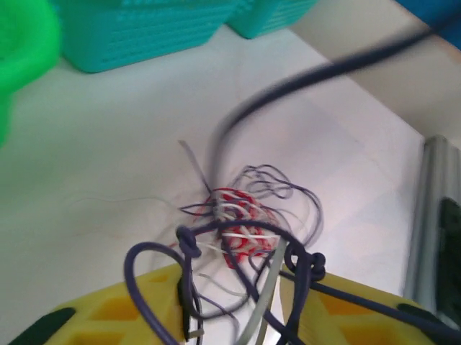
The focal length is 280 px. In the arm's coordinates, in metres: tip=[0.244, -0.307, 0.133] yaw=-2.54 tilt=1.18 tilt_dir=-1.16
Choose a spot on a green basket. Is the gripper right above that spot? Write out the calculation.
Green basket: pixel (29, 31)
Going straight down, the gripper lands at: (158, 337)
Error right in the image ≈ -0.109 m
Error up in the image ≈ 0.117 m
Image right, in the arm's axes = (cos(yaw), sin(yaw)) = (cos(-2.54), sin(-2.54)) = (-0.824, -0.566)
Image up, in the arm's axes = (-sin(yaw), cos(yaw)) = (0.566, -0.824)
Move = error right · image right + error up · image up = -0.109 · (-0.824, -0.566) + 0.117 · (0.566, -0.824) = (0.156, -0.035) m
Goal = tip + move = (0.244, -0.307) + (0.156, -0.035) = (0.400, -0.342) m
Length of the move = √(0.156² + (-0.035)²) = 0.160 m
Lined up (within 0.02 m)? 0.160 ≥ 0.02, so no
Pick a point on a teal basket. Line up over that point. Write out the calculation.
Teal basket: pixel (255, 18)
Going straight down, the gripper lands at: (158, 337)
Error right in the image ≈ 0.064 m
Error up in the image ≈ 0.406 m
Image right, in the arm's axes = (cos(yaw), sin(yaw)) = (cos(-2.54), sin(-2.54)) = (-0.824, -0.566)
Image up, in the arm's axes = (-sin(yaw), cos(yaw)) = (0.566, -0.824)
Move = error right · image right + error up · image up = 0.064 · (-0.824, -0.566) + 0.406 · (0.566, -0.824) = (0.177, -0.371) m
Goal = tip + move = (0.244, -0.307) + (0.177, -0.371) = (0.421, -0.678) m
Length of the move = √(0.177² + (-0.371)²) = 0.411 m
Lined up to begin with (within 0.02 m)? 0.411 ≥ 0.02, so no
